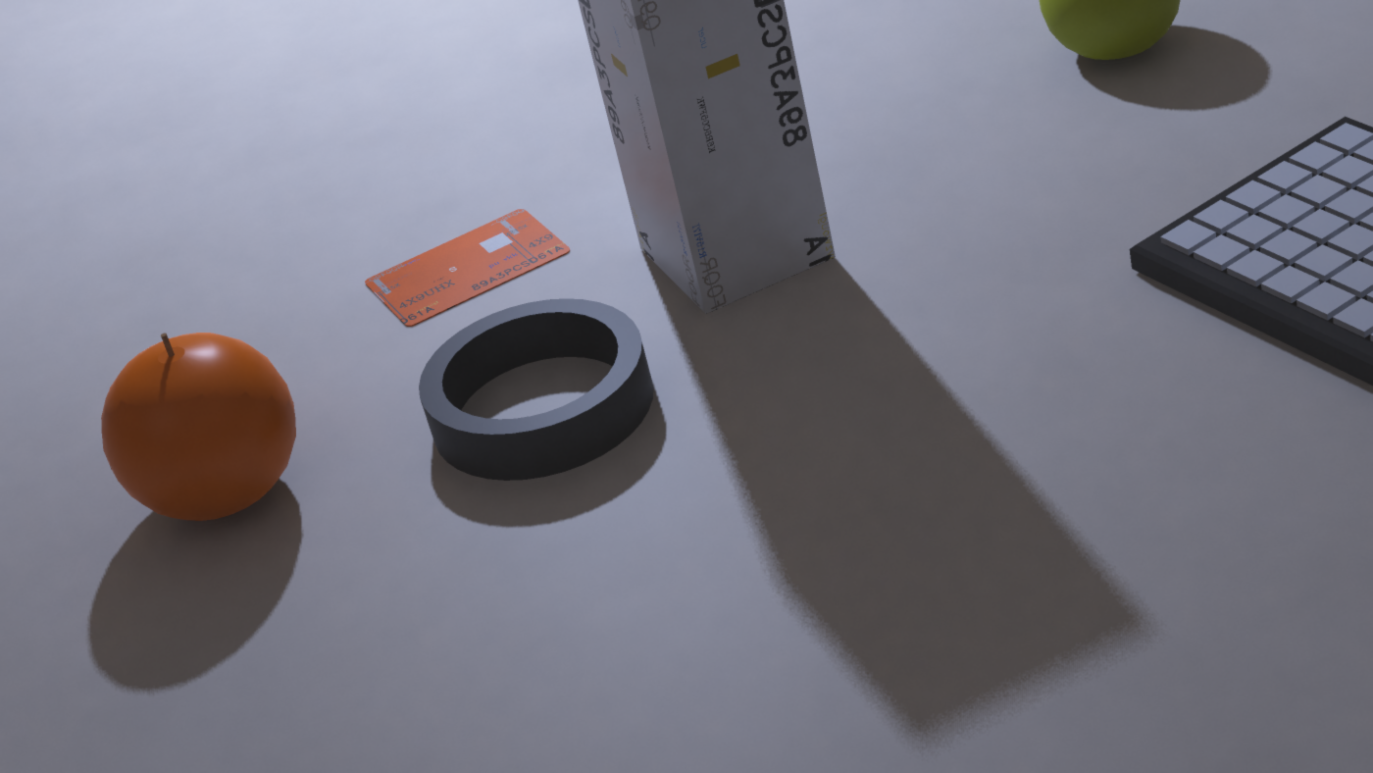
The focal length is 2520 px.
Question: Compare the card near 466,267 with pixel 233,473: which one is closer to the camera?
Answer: Pixel 233,473, it seems.

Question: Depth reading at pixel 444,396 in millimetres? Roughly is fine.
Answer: Looks like 1052 millimetres.

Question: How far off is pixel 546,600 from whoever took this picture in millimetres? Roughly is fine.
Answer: About 967 millimetres.

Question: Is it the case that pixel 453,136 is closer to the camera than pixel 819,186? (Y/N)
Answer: N

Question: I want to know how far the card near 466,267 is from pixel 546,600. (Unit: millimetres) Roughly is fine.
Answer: About 258 millimetres.

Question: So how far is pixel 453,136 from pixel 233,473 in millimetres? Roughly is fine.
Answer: ~321 millimetres

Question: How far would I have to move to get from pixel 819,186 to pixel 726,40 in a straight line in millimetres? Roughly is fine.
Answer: Best guess: 89 millimetres.

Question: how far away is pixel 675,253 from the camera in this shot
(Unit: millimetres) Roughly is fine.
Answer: It's roughly 1111 millimetres from the lens.

